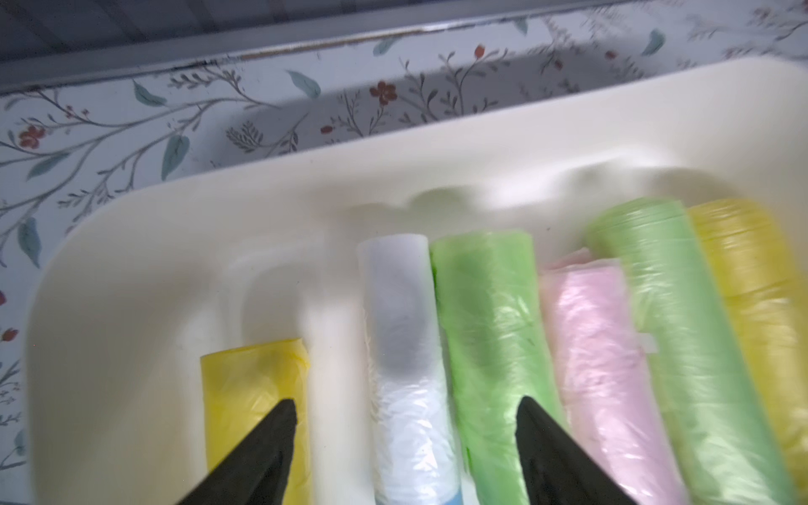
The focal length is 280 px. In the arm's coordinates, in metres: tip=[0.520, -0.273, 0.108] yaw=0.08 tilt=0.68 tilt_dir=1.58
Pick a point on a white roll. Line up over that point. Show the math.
White roll: at (402, 333)
Spot straight below the gripper: (399, 386)
Error right in the picture ≈ 0.001 m
Error up in the picture ≈ 0.022 m
Picture right, in the arm's axes = (cos(yaw), sin(yaw)) = (cos(0.08), sin(0.08)) = (0.997, 0.080)
Picture up, in the arm's axes = (-sin(yaw), cos(yaw)) = (-0.080, 0.997)
Move = error right × picture right + error up × picture up = 0.001 × (0.997, 0.080) + 0.022 × (-0.080, 0.997) = (-0.001, 0.022) m
Target = tip + move = (0.520, -0.273) + (-0.001, 0.022) = (0.519, -0.251) m
Length of the move = √((-0.001)² + 0.022²) = 0.022 m
Lined up to begin with (within 0.02 m)? 0.022 ≥ 0.02, so no
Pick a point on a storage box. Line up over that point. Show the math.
Storage box: at (131, 270)
Spot straight below the gripper: (399, 386)
Error right in the picture ≈ -0.125 m
Error up in the picture ≈ 0.049 m
Picture right, in the arm's axes = (cos(yaw), sin(yaw)) = (cos(0.08), sin(0.08)) = (0.997, 0.080)
Picture up, in the arm's axes = (-sin(yaw), cos(yaw)) = (-0.080, 0.997)
Move = error right × picture right + error up × picture up = -0.125 × (0.997, 0.080) + 0.049 × (-0.080, 0.997) = (-0.129, 0.039) m
Target = tip + move = (0.520, -0.273) + (-0.129, 0.039) = (0.391, -0.234) m
Length of the move = √((-0.129)² + 0.039²) = 0.135 m
Lined up to begin with (within 0.02 m)? 0.135 ≥ 0.02, so no
